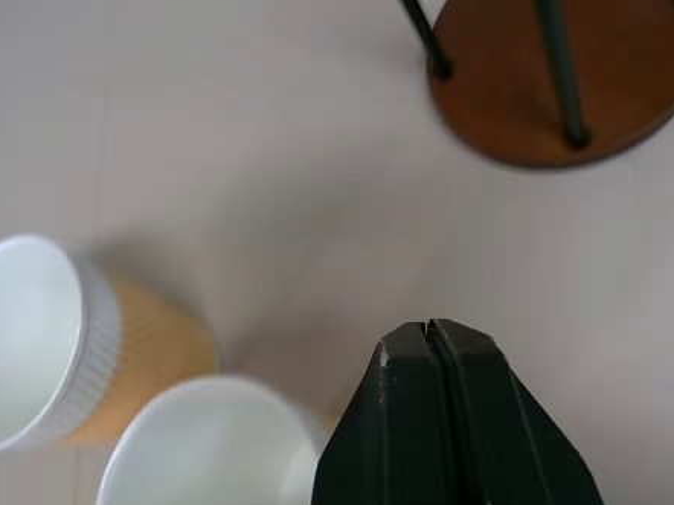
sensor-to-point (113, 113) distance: 34cm
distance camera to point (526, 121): 23cm
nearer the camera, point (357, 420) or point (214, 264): point (357, 420)
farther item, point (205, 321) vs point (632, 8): point (205, 321)
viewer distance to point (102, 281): 20cm
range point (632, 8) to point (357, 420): 21cm
